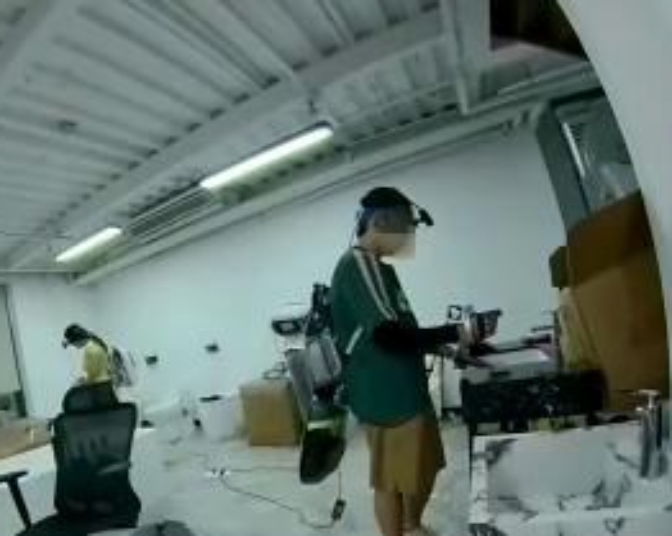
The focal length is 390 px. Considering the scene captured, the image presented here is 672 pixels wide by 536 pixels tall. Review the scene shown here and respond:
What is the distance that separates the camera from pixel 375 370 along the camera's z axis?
1.460 metres

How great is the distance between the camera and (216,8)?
1.934 m

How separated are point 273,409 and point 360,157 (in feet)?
8.301

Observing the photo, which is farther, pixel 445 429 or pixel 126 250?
pixel 126 250

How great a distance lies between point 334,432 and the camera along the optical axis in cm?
161.8

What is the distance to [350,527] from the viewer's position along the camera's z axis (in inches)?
75.95

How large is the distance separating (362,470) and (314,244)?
232.2cm

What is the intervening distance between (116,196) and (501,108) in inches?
137.03

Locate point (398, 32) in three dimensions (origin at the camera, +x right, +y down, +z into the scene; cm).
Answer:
(48.7, -150.4, 254.3)

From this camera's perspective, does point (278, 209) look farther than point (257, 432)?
Yes

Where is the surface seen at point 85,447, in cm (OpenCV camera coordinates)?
(-120.4, 90.8, 152.0)

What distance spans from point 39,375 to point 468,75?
5.279m

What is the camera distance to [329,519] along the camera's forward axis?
2.036 m

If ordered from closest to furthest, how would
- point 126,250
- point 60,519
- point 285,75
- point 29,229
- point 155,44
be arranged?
point 60,519, point 155,44, point 285,75, point 29,229, point 126,250

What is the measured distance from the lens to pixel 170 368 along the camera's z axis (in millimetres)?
4590

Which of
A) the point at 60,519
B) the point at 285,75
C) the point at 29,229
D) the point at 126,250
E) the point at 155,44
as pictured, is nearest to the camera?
the point at 60,519

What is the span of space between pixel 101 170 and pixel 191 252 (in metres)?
1.776

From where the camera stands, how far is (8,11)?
1.252 meters

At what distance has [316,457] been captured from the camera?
5.203 ft

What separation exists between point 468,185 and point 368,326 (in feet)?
9.404

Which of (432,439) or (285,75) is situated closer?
(432,439)

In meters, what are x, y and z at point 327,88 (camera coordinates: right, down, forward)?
(-0.005, -1.237, 2.743)

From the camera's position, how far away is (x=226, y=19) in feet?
6.688
